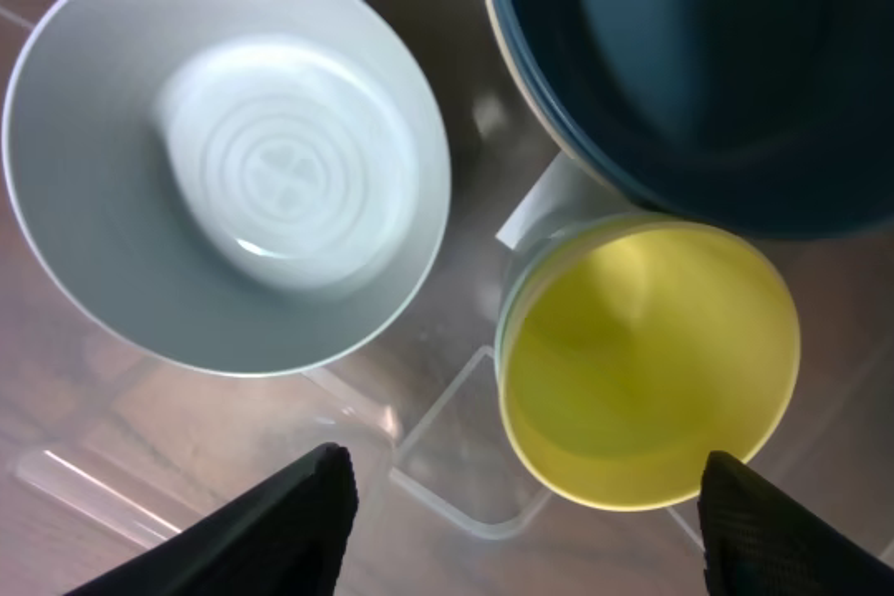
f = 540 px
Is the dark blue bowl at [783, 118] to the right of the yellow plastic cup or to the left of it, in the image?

right

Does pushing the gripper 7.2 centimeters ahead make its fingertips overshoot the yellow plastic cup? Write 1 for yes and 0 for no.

0

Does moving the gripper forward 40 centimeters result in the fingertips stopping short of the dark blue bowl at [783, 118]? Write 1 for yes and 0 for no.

0

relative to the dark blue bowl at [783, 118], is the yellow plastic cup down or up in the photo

down

